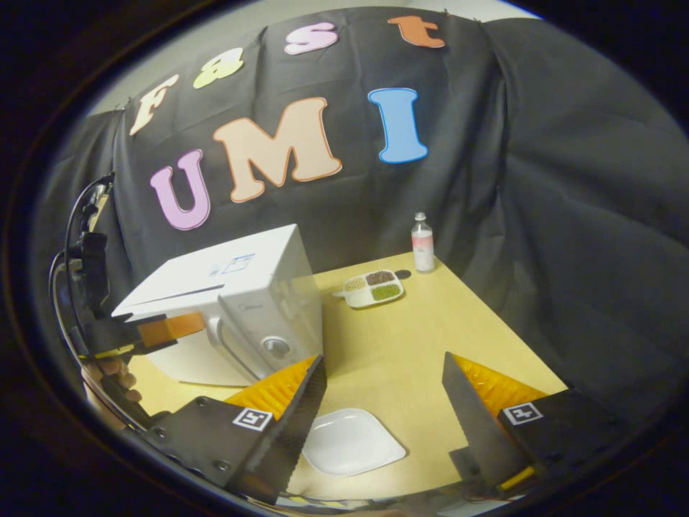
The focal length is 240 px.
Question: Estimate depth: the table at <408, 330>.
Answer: About 17.4 inches from the camera.

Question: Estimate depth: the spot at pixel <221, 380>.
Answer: About 14.3 inches from the camera.

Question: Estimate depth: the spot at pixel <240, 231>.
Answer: About 28.1 inches from the camera.

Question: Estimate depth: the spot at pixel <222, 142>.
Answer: About 22.7 inches from the camera.

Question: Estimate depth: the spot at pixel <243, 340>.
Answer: About 12.0 inches from the camera.

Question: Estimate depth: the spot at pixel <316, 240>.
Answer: About 29.2 inches from the camera.

